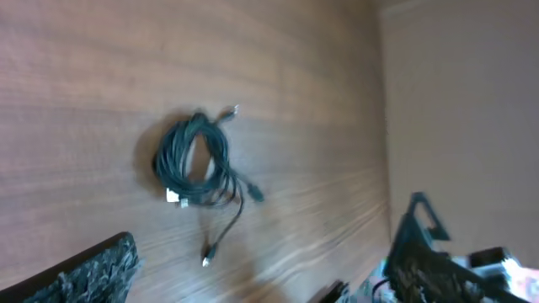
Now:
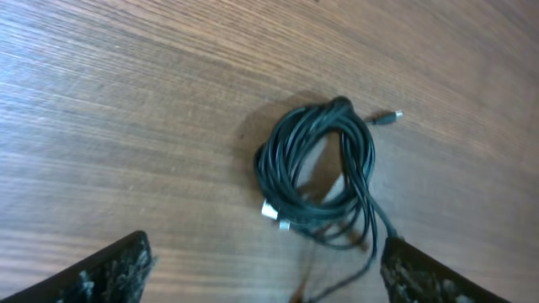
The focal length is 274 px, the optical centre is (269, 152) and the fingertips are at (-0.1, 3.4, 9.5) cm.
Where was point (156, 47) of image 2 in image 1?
[53, 111]
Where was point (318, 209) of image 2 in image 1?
[202, 186]
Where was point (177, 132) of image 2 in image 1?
[89, 167]
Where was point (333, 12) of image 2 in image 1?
[175, 53]
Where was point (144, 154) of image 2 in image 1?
[68, 189]
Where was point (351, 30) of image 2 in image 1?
[191, 62]
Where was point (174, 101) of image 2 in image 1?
[81, 146]
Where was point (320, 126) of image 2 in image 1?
[189, 134]
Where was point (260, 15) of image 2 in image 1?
[127, 68]
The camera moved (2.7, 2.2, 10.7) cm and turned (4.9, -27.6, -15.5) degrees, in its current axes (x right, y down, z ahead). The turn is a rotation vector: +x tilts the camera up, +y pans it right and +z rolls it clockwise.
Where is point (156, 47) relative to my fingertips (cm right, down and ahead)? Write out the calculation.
In image 1: (53, 111)
Lens distortion: small
Without the rotation = (53, 111) rotated by (-4.9, 27.6, 15.5) degrees = (229, 111)
Parallax in x = 229 − 156 = 73 px
Pixels from centre = 229 − 269 = -40 px
Depth = (focal length × move right − pixels from centre × move ahead) ÷ parallax = (274 × 2.7 − (-40) × 10.7) ÷ 73 = (739.8 − (-428)) ÷ 73 = 1167.8 ÷ 73 = 16.0 cm
Right of the camera = (x − centre x) × depth ÷ focal length = (156 − 269) × 16.0 ÷ 274 = -6.6 cm
Down from the camera = (y − centre y) × depth ÷ focal length = (47 − 152) × 16.0 ÷ 274 = -6.1 cm
Offset = (right, down, depth) − fingertips = (-6.6, -6.1, 16.0) − (-0.1, 3.4, 9.5) = (-6.5, -9.5, 6.5) cm
Between the fingers? no
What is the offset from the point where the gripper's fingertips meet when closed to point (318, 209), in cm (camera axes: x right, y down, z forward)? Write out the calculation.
In image 1: (202, 186)
Lens distortion: small
Without the rotation = (202, 186) rotated by (-4.9, 27.6, 15.5) degrees = (325, 209)
Parallax in x = 325 − 318 = 7 px, too small to triangulate
Depth by eye ≈ 19.3 cm
Right of the camera = (x − centre x) × depth ÷ focal length = (318 − 269) × 19.3 ÷ 274 = 3.5 cm
Down from the camera = (y − centre y) × depth ÷ focal length = (209 − 152) × 19.3 ÷ 274 = 4.0 cm
Offset = (right, down, depth) − fingertips = (3.5, 4.0, 19.3) − (-0.1, 3.4, 9.5) = (3.6, 0.6, 9.8) cm
Between the fingers? no
